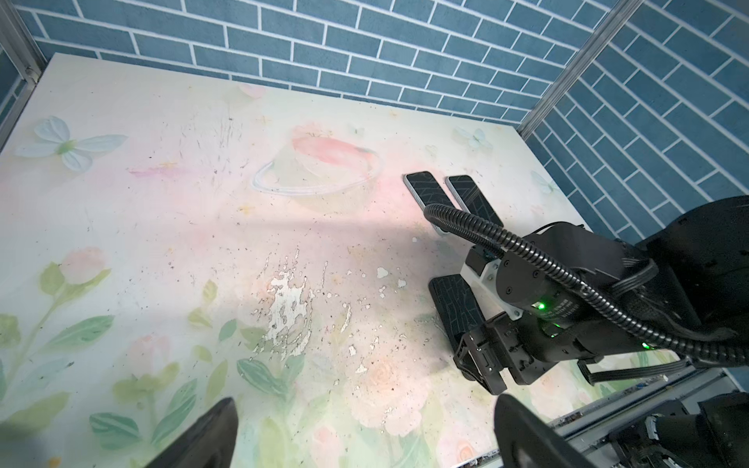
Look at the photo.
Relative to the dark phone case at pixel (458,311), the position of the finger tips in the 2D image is lower.
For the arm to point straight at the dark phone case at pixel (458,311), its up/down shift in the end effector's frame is 16.5 cm down.
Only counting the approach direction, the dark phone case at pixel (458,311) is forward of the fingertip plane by 26.3 cm.
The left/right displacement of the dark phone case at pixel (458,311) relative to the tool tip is 15.0 cm to the right.
